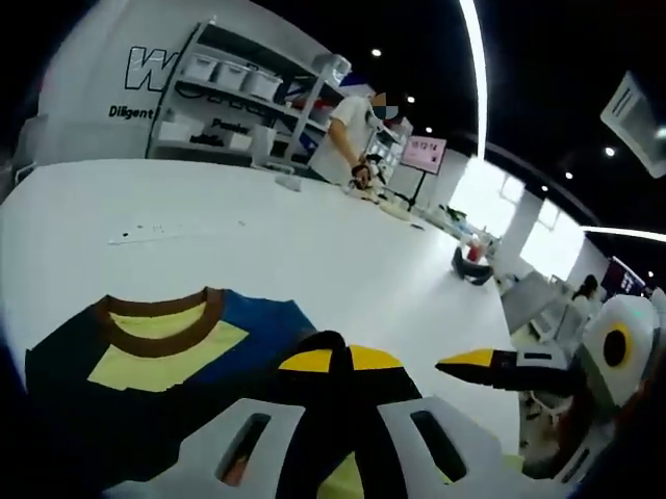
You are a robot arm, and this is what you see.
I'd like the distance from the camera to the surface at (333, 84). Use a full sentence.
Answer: As far as I can tell, the surface at (333, 84) is 2.18 meters from the camera.
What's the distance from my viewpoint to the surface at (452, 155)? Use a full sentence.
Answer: The range from the camera to the surface at (452, 155) is 4.93 meters.
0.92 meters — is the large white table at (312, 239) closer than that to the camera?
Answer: yep
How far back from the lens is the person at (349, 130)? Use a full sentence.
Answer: The distance from the camera to the person at (349, 130) is 1.32 meters.
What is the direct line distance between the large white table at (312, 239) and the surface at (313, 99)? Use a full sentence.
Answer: In the real scene, the large white table at (312, 239) and the surface at (313, 99) are separated by 2.34 meters, point to point.
